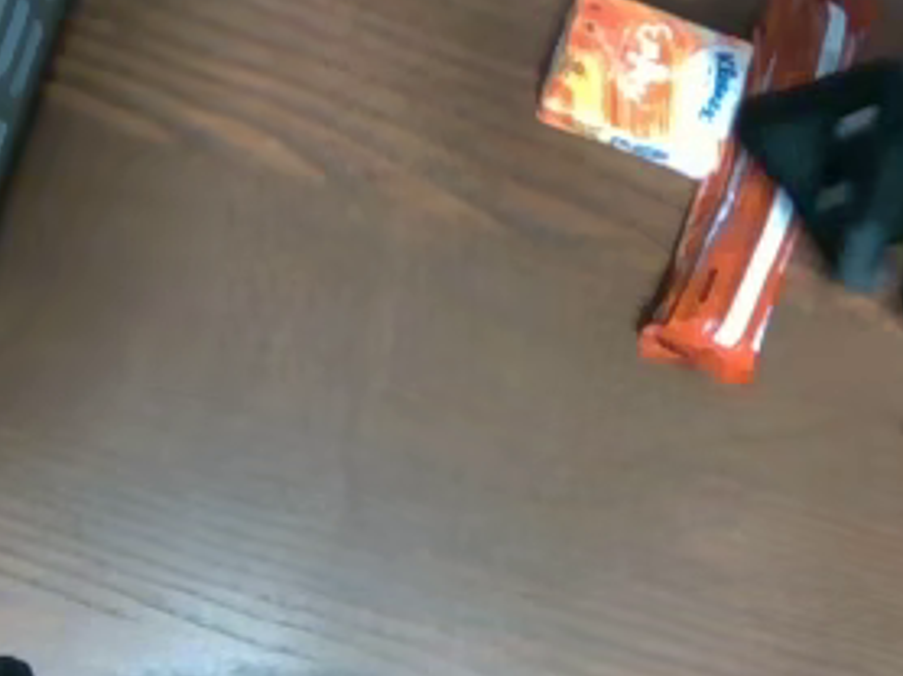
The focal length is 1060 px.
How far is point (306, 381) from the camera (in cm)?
42.0
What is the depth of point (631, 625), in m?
0.429
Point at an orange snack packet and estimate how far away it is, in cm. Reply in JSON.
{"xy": [644, 73], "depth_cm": 41.6}
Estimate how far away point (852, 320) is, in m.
0.450
